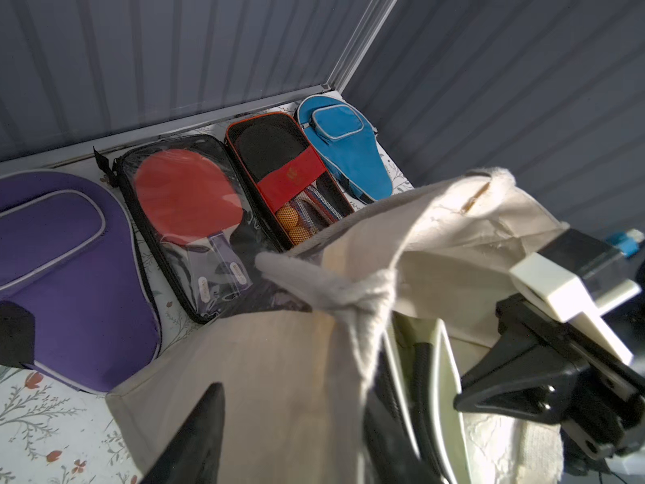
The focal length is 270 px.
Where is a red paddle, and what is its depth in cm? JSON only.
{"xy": [187, 197], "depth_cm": 41.2}
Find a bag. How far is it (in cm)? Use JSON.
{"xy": [23, 259], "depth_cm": 30.8}
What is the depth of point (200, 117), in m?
0.524
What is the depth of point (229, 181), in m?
0.453
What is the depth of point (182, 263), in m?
0.374
